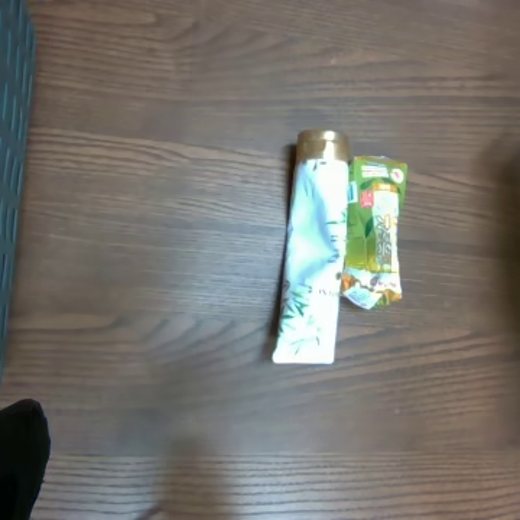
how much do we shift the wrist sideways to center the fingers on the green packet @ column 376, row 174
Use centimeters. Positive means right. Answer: 8.2
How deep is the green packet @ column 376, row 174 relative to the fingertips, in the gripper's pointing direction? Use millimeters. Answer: 352
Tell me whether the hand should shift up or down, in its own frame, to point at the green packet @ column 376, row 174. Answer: down
